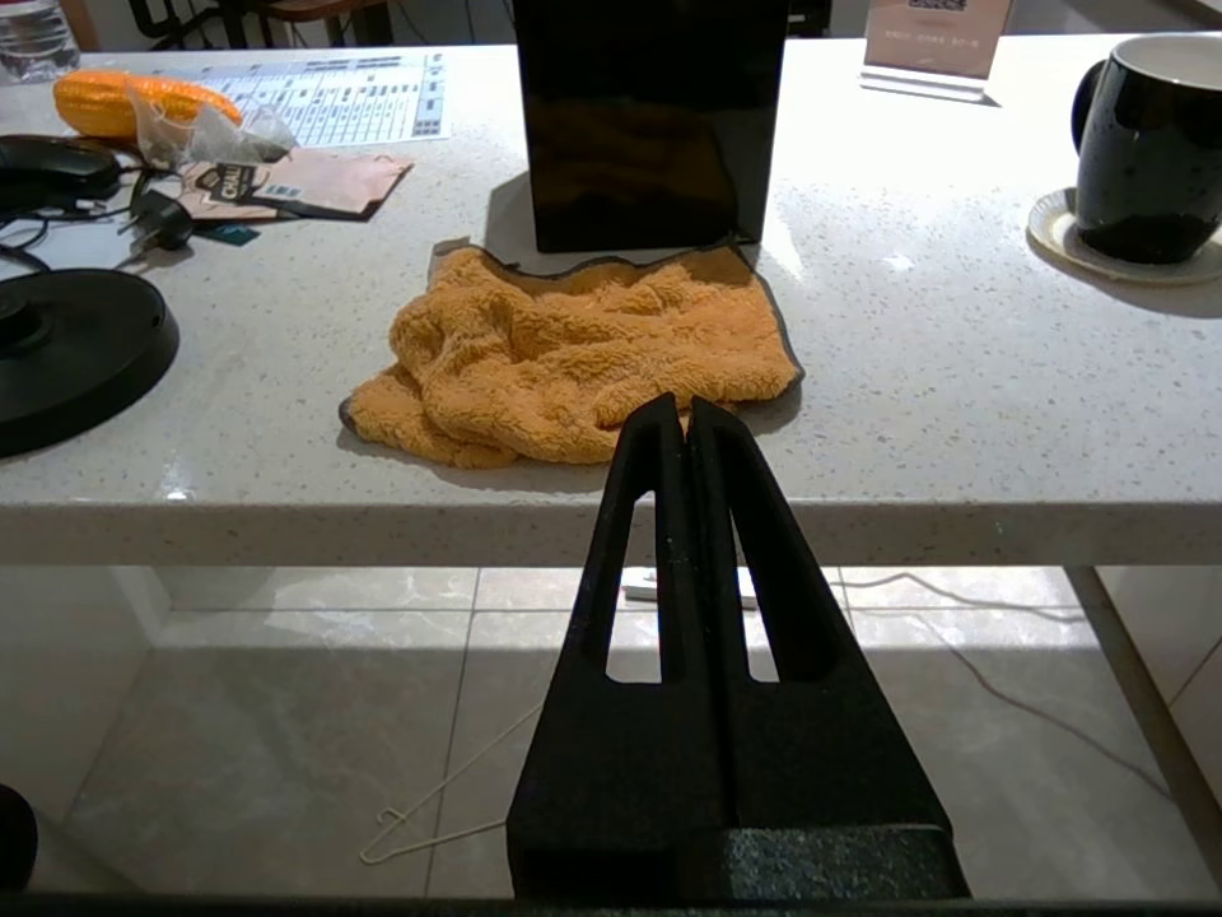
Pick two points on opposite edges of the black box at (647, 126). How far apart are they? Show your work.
Physical size ≈ 13.2 cm
Endpoints: (526, 126), (774, 126)
Size in pixels = 774 - 526 = 248 px
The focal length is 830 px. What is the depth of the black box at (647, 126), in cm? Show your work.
Depth = focal length × physical size / size in pixels = 830 × 13.2 / 248 = 44.2 cm
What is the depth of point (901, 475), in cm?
34.0
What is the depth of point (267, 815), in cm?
124.8
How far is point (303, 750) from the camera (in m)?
1.323
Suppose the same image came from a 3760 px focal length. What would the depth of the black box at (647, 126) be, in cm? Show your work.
Depth = focal length × physical size / size in pixels = 3760 × 13.2 / 248 = 200.1 cm
